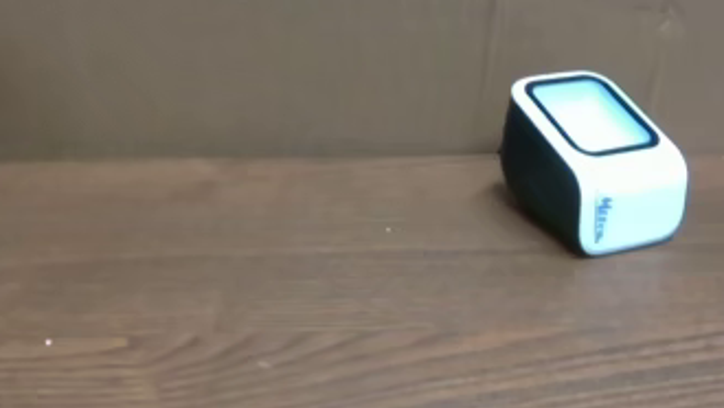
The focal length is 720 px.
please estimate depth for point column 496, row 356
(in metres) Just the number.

0.388

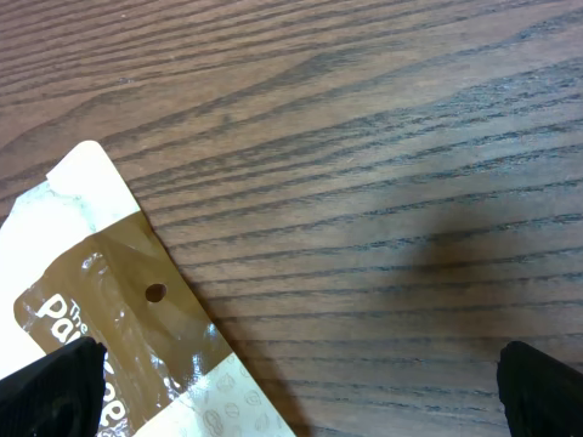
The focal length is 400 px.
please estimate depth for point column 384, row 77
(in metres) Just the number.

0.127

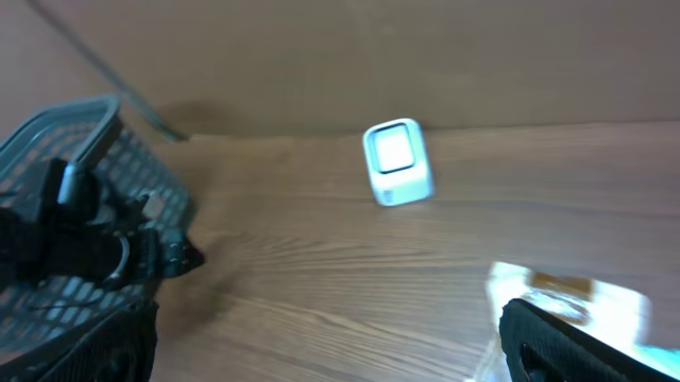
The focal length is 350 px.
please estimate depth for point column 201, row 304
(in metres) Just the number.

0.630

